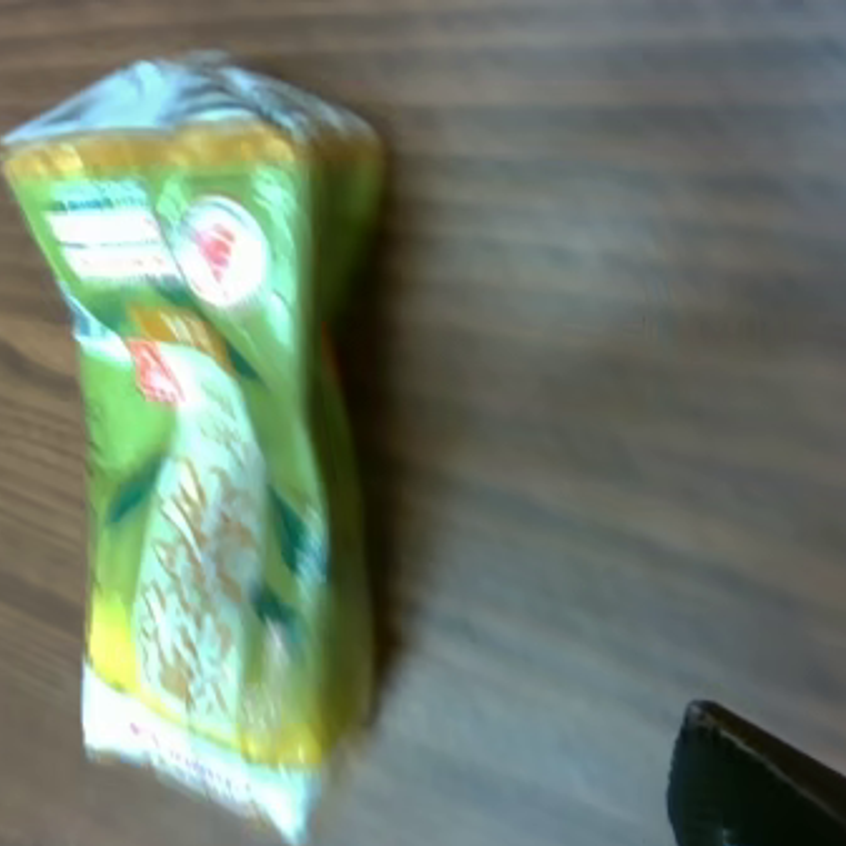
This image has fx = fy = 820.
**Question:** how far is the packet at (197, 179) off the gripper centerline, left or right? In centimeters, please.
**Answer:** Left by 1.6 centimeters

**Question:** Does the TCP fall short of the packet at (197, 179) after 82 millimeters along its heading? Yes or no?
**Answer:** No

